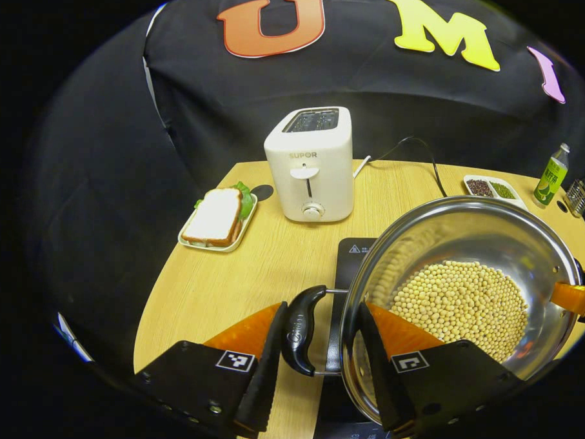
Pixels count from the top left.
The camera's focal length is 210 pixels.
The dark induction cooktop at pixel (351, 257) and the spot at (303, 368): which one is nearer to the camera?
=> the spot at (303, 368)
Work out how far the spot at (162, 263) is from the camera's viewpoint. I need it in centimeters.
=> 60.2 centimeters
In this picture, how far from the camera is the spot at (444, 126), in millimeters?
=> 391 millimeters
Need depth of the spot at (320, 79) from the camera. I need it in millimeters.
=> 389 millimeters
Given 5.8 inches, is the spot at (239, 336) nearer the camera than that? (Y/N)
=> Y
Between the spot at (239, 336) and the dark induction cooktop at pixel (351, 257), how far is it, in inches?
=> 6.8 inches
